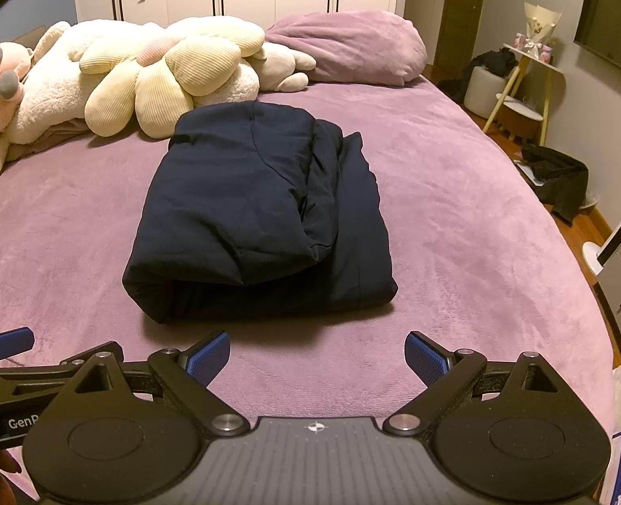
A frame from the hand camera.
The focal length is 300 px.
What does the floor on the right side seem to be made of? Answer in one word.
Wood
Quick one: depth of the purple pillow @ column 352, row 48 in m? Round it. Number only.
0.72
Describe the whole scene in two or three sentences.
A dark navy padded item lies on a bed with a soft pinkish-purple cover, with the dark jaws of a gripper in the foreground. Plush toys and a pillow are at the far end of the bed. To the right, a small table with a bouquet stands on a wooden floor near some dark clothing.
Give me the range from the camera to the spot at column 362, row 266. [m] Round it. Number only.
0.27
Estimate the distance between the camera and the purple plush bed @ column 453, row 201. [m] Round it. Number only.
0.38
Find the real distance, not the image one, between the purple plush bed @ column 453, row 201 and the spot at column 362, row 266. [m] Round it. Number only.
0.21
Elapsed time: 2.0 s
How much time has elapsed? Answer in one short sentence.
The elapsed time is 2.0 s.
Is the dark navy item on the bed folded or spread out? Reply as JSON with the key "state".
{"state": "folded"}
